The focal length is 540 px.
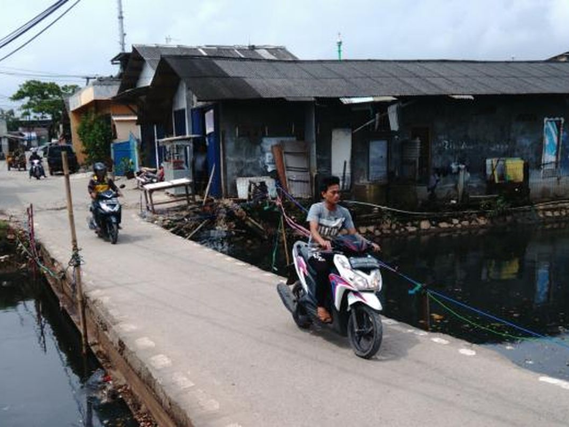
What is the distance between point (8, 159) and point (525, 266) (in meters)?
32.9

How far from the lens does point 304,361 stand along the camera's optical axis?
510 cm

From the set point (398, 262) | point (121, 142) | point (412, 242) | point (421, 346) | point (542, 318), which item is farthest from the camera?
point (121, 142)

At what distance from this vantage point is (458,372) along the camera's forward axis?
4764mm

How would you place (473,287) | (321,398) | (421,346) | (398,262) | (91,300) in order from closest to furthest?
(321,398)
(421,346)
(91,300)
(473,287)
(398,262)

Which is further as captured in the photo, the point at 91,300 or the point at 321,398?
the point at 91,300

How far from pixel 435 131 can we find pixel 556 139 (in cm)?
502

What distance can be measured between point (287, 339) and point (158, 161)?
17.6m

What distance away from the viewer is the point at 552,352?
713 centimetres

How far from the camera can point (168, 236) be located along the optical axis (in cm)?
1186

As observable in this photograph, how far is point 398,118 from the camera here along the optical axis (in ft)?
53.8

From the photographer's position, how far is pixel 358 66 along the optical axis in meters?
18.3

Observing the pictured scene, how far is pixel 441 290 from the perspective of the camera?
10.7 meters

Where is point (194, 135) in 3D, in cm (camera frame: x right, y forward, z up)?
(-281, 1691, 244)

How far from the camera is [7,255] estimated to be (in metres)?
11.9

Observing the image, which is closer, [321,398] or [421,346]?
[321,398]

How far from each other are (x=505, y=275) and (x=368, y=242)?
7695 mm

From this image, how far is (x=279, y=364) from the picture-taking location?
5.01m

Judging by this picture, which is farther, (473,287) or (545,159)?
(545,159)

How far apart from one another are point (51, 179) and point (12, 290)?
17401 millimetres

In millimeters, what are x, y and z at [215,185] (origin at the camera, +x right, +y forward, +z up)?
(-1990, 15688, 810)

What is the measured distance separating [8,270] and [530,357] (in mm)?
10295

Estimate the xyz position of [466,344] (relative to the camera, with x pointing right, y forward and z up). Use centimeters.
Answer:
(184, 550, -131)
